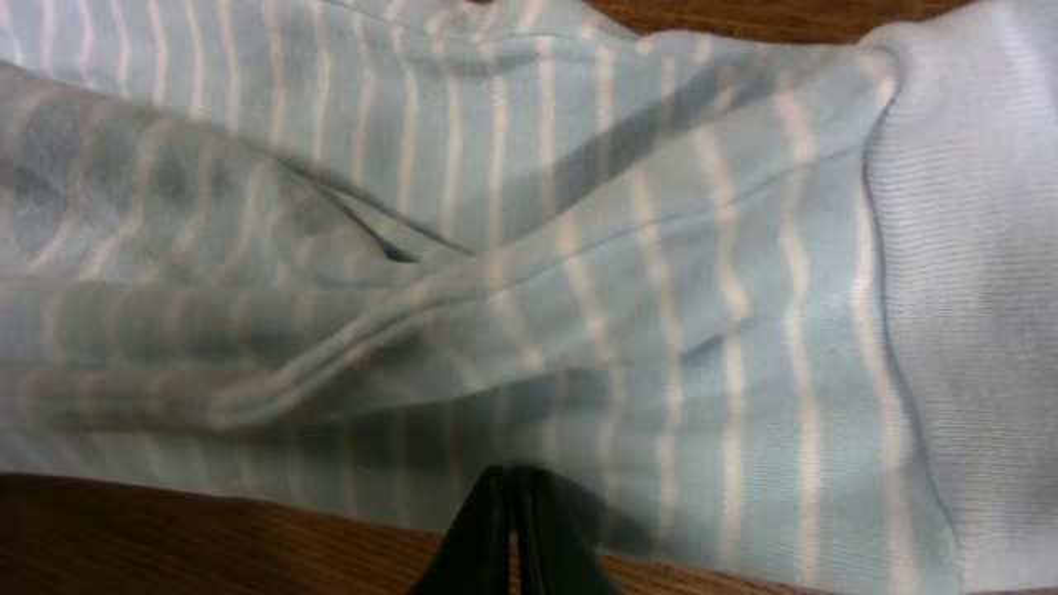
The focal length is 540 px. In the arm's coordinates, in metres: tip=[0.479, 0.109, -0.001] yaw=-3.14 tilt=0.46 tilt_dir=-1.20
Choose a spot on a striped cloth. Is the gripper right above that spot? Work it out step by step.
Striped cloth: at (427, 238)
Spot straight below the gripper: (524, 490)
Gap right in the picture ≈ -0.019 m
Gap up in the picture ≈ 0.045 m
Picture right, in the arm's axes = (cos(yaw), sin(yaw)) = (cos(-3.14), sin(-3.14)) = (-1.000, -0.002)
Picture up, in the arm's axes = (-sin(yaw), cos(yaw)) = (0.002, -1.000)
Move = gap right × picture right + gap up × picture up = -0.019 × (-1.000, -0.002) + 0.045 × (0.002, -1.000) = (0.019, -0.045) m
New position = tip + move = (0.479, 0.109) + (0.019, -0.045) = (0.498, 0.064) m
Distance to move = √(0.019² + (-0.045)²) = 0.049 m
Lined up (within 0.02 m)? 0.049 ≥ 0.02, so no
